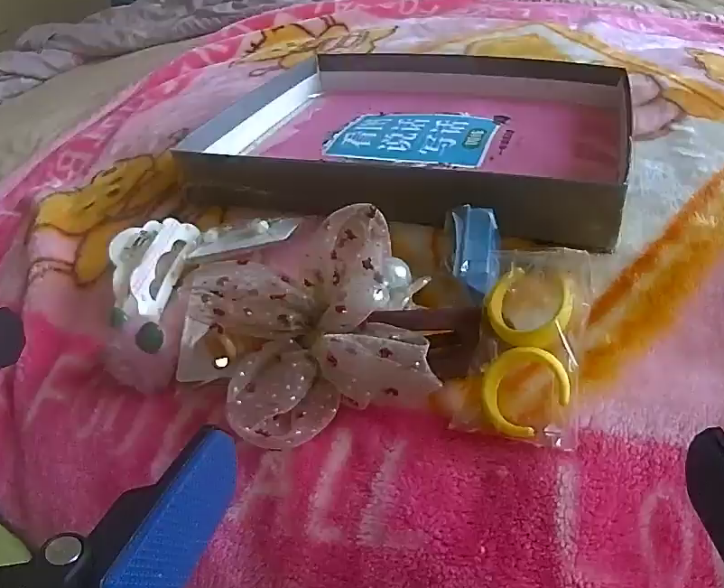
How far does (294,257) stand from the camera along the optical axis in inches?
12.61

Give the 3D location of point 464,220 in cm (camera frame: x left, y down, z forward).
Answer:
(-5.2, -3.7, 27.7)

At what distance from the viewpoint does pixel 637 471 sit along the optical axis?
19.4 centimetres

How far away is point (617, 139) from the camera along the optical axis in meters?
0.38

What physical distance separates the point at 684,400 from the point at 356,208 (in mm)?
166

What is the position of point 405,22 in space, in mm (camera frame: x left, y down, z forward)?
(-51, -385, 722)

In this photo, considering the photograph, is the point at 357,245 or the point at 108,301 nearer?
the point at 357,245

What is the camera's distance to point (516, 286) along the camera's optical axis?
23.6 cm

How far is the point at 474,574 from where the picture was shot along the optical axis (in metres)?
0.18

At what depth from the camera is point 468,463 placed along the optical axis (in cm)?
21.6

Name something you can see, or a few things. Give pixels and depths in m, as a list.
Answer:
- fabric flower clip (305, 332): 0.239 m
- bag (526, 350): 0.219 m
- shallow cardboard box (395, 179): 0.308 m

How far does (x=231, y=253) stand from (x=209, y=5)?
958 millimetres

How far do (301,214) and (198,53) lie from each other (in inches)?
19.06

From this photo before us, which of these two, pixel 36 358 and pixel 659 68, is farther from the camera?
pixel 659 68

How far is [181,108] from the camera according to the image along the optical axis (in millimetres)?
555

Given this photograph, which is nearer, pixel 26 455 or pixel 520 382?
pixel 520 382

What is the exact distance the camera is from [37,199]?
429 mm

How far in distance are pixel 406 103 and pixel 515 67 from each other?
10.4 centimetres
